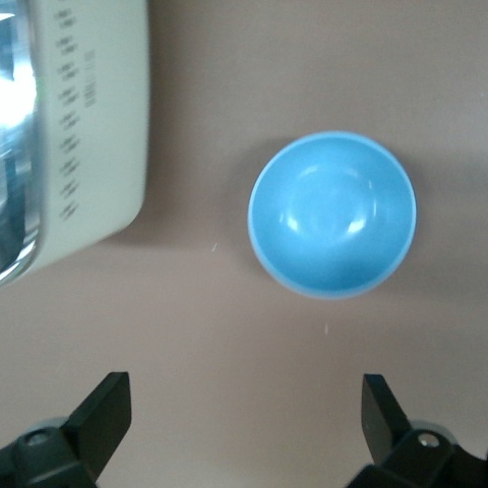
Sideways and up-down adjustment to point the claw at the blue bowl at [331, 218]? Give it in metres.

right: 0.065 m; up: 0.072 m

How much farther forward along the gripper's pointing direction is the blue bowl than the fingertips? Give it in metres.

0.198 m

